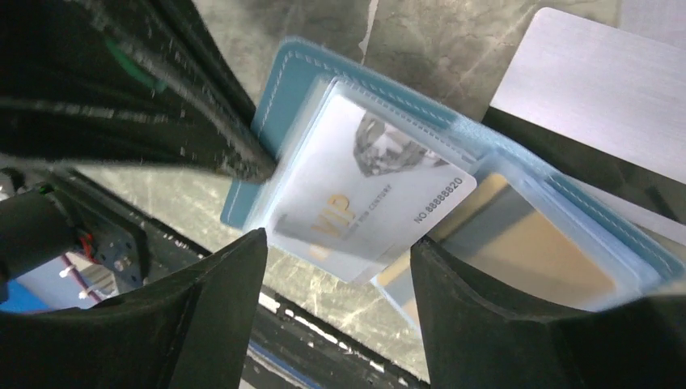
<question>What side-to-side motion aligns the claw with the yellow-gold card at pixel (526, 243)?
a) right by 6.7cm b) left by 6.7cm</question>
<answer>a</answer>
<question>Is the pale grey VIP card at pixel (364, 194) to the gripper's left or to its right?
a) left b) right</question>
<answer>b</answer>
